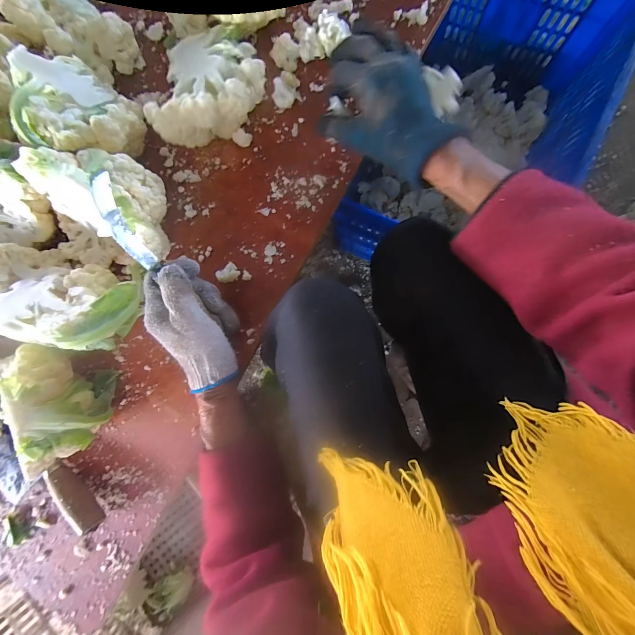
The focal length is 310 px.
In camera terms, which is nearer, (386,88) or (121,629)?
(386,88)

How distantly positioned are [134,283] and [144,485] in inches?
9.83

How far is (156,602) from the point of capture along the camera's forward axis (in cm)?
71.2

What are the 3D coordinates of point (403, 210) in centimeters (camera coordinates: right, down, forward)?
(18.1, -22.5, 64.6)

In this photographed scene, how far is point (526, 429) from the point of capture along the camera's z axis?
230 millimetres

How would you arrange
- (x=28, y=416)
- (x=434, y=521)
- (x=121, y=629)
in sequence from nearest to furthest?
(x=434, y=521), (x=28, y=416), (x=121, y=629)

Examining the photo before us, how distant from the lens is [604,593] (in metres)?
0.126

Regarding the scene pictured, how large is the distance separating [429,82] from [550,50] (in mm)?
476

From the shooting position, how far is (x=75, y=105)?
337 millimetres

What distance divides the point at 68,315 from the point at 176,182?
0.201m

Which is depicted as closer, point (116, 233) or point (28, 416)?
point (116, 233)

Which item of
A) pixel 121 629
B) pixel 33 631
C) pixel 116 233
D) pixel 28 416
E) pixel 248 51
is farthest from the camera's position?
pixel 121 629

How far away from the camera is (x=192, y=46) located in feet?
1.139

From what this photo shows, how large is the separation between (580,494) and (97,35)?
0.639 meters

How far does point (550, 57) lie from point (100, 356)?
939 millimetres

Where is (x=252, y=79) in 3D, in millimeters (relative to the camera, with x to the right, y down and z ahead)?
(-73, -267, 346)

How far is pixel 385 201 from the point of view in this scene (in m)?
0.685

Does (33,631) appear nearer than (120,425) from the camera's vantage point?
No

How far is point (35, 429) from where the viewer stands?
1.038 ft

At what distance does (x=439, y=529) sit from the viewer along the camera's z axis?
0.141 metres

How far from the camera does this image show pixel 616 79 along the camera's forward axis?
42.0cm

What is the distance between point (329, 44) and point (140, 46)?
262 mm

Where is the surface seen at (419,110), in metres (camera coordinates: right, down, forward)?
(0.098, -0.199, 0.296)
